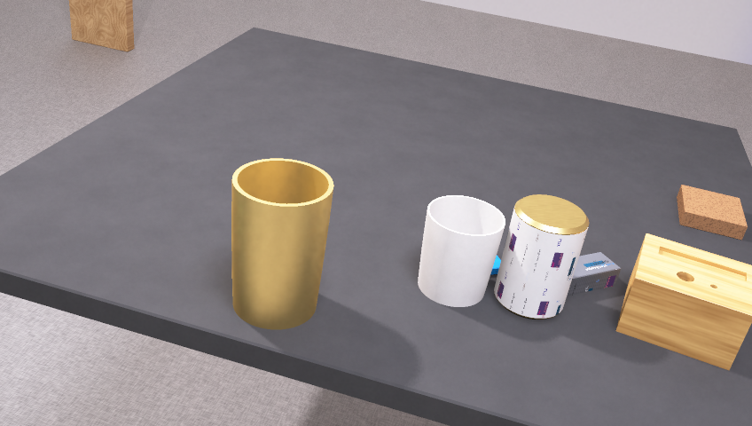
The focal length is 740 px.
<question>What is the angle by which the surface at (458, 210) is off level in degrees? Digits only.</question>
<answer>88</answer>
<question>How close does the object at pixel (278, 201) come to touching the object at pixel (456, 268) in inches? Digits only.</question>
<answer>4</answer>
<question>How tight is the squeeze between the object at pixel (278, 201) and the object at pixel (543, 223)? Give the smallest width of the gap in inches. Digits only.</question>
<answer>7</answer>
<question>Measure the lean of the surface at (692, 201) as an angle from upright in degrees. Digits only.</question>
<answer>90</answer>
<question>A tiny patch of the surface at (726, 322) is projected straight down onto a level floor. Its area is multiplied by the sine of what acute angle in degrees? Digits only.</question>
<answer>0</answer>
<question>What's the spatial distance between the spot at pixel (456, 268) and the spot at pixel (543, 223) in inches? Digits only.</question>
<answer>4</answer>
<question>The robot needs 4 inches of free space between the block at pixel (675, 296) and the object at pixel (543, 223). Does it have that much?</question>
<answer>nope</answer>
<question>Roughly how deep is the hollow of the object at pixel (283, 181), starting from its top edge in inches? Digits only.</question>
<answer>5</answer>
